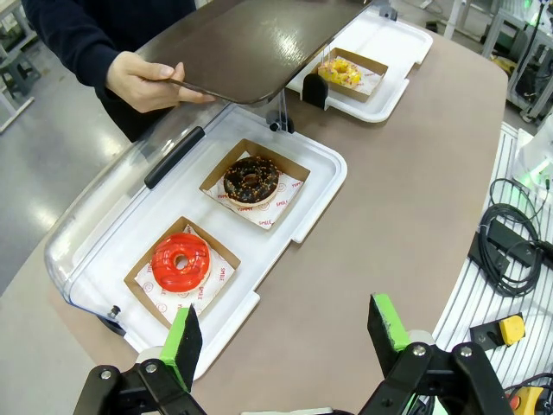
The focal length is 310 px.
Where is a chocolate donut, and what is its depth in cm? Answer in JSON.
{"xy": [251, 181], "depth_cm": 51.7}
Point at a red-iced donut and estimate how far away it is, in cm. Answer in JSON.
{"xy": [179, 245], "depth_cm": 45.4}
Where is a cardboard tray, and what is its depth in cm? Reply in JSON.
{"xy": [179, 225], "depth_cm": 48.4}
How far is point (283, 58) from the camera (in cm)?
36.6
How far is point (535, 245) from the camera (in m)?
0.586
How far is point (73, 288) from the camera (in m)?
0.298
